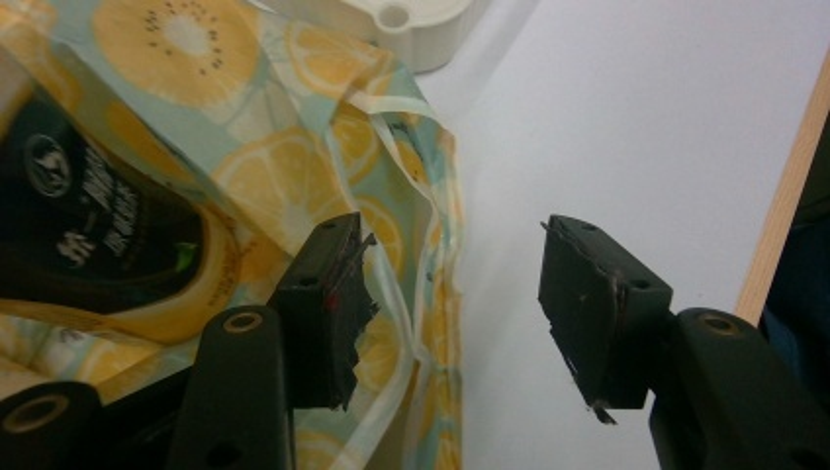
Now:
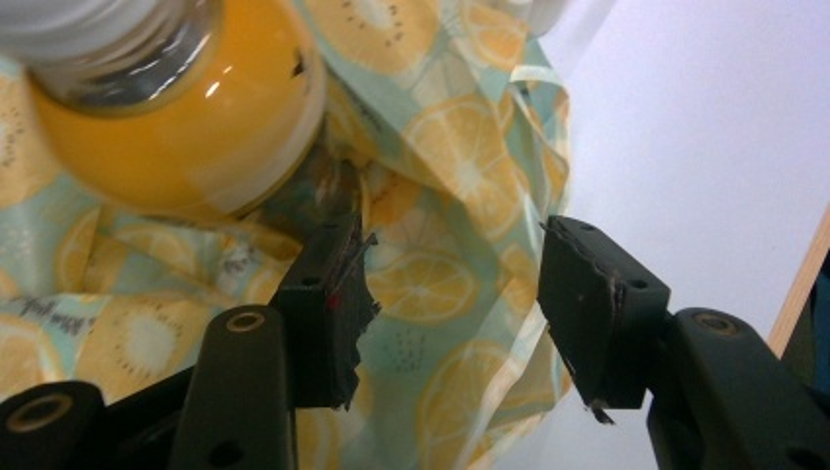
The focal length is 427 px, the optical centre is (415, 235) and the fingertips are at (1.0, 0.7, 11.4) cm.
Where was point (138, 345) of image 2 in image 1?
out of view
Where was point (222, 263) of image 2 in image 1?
[56, 331]
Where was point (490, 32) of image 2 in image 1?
[320, 56]
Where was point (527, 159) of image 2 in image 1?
[397, 202]
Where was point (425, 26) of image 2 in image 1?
[247, 52]
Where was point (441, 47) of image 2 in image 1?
[262, 75]
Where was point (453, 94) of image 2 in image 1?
[277, 128]
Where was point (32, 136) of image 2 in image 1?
out of view
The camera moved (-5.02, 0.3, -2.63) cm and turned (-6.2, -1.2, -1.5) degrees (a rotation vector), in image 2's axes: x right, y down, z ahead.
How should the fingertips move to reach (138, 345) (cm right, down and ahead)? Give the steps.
In image 1: out of view, so can't triangulate
Depth by eye ≈ 13.3 cm
Right of the camera = (x - centre x) · depth / focal length = (138 - 415) · 13.3 / 427 = -8.6 cm
Down from the camera = (y - centre y) · depth / focal length = (345 - 235) · 13.3 / 427 = 3.4 cm
From the fingertips = (right, down, depth) - fingertips = (-8.6, 3.4, 13.3) - (1.0, 0.7, 11.4) = (-9.6, 2.7, 1.9) cm
Between the fingers? no
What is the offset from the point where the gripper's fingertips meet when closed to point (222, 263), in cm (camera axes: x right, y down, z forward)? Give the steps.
In image 1: (56, 331)
Lens distortion: small
Corrected for the turn = (56, 331) rotated by (6.2, 1.2, 1.5) degrees = (75, 273)
Shift in x = 75 - 222 = -147 px
Pixels from centre = 75 - 415 = -340 px
Depth = (focal length · move right - pixels from centre · move ahead) / shift = (427 · (-5.02) - (-340) · (-2.63)) / (-147) = (-2143.54 - 894.2) / (-147) = -3037.74 / (-147) = 20.7 cm
Right of the camera = (x - centre x) · depth / focal length = (222 - 415) · 20.7 / 427 = -9.4 cm
Down from the camera = (y - centre y) · depth / focal length = (263 - 235) · 20.7 / 427 = 1.4 cm
From the fingertips = (right, down, depth) - fingertips = (-9.4, 1.4, 20.7) - (1.0, 0.7, 11.4) = (-10.4, 0.7, 9.3) cm
Between the fingers? no
